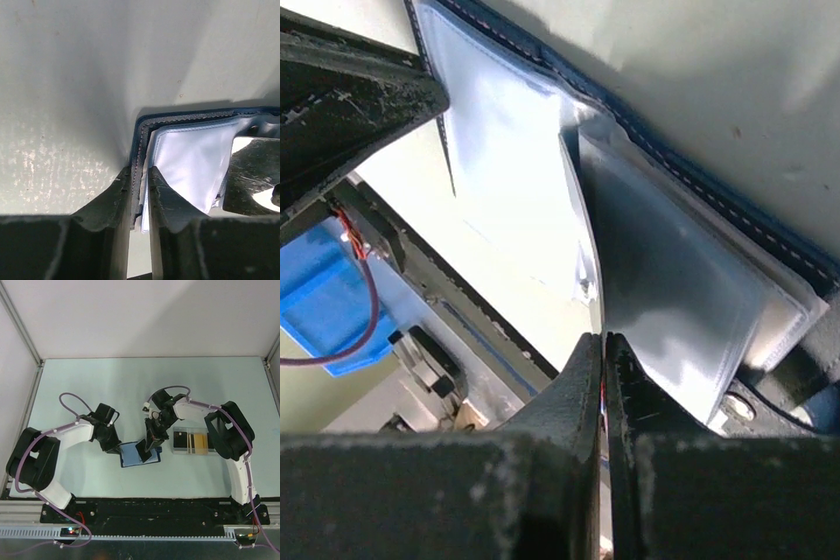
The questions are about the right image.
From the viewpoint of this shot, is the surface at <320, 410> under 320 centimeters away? yep
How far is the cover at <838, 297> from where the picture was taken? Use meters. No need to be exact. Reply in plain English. Measured from the camera, the cover at <838, 297> is 0.10 meters away.
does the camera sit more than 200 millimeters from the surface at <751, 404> nope
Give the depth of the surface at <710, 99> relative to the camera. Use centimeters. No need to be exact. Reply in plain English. Along the camera's viewing axis, the surface at <710, 99> is 10 centimeters out.
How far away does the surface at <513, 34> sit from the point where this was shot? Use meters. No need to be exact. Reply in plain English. The surface at <513, 34> appears at a camera distance of 0.13 meters.
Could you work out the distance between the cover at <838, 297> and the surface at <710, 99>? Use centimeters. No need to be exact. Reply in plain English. The distance separating the cover at <838, 297> and the surface at <710, 99> is roughly 5 centimeters.
